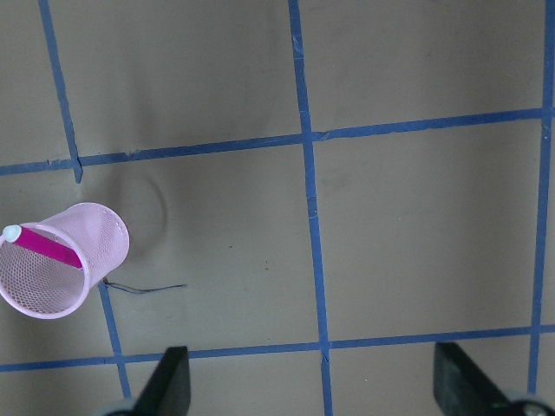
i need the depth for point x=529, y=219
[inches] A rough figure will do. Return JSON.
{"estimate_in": 17}
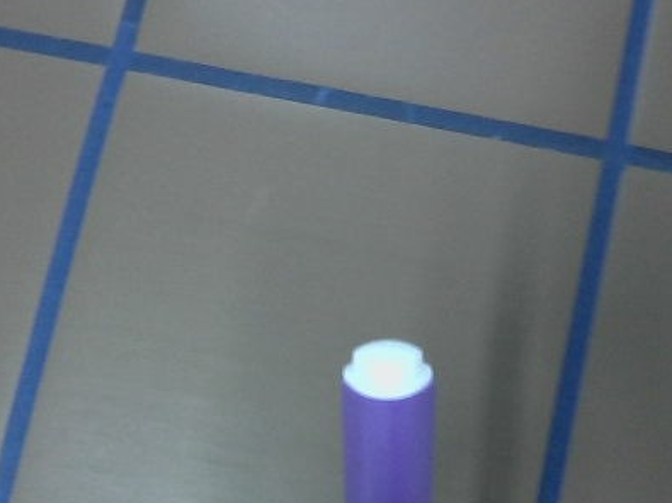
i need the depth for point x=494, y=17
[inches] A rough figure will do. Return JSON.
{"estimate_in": 18}
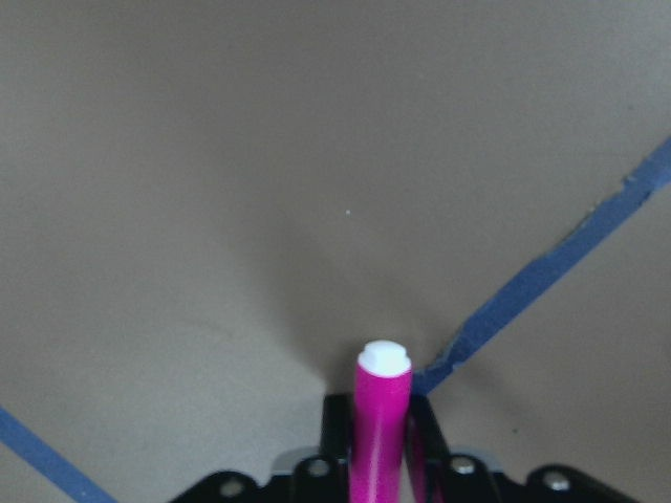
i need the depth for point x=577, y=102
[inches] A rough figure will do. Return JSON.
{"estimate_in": 5}
